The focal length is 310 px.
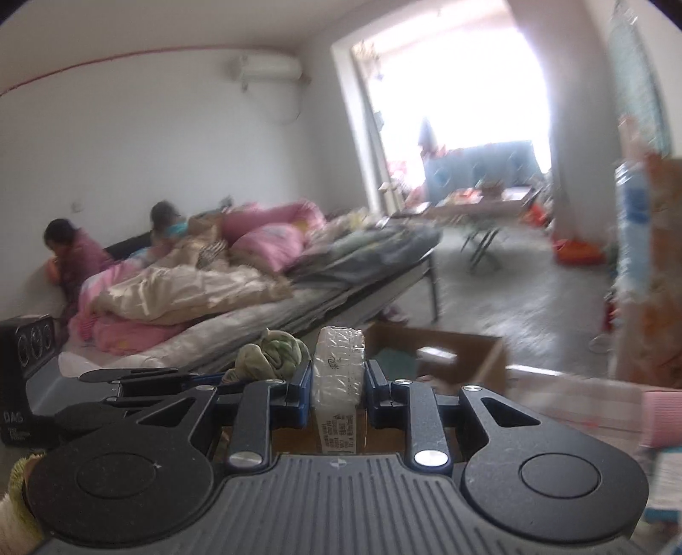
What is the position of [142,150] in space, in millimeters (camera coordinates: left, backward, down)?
(1620, -2079, -1164)

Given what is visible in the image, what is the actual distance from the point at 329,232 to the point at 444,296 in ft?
2.970

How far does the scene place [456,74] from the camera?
288.6 centimetres

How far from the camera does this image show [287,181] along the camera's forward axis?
10.267ft

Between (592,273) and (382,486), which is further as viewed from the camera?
(592,273)

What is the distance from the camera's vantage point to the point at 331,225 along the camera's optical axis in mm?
1451

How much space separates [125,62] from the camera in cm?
177.8

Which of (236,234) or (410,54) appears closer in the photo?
(236,234)

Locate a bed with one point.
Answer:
[298, 273]

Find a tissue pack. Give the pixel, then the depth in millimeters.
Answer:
(338, 371), 122 millimeters

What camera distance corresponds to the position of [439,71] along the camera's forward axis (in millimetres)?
2965

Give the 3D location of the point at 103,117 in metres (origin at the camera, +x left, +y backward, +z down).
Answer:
(1.923, -1.781, -1.422)

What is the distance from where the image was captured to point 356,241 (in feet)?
3.949

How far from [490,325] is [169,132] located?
2803 mm

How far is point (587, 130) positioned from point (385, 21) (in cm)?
215.7

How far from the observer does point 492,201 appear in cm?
225.5

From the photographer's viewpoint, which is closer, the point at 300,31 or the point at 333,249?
the point at 333,249

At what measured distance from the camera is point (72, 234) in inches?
50.68

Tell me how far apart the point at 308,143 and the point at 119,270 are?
2.652 meters
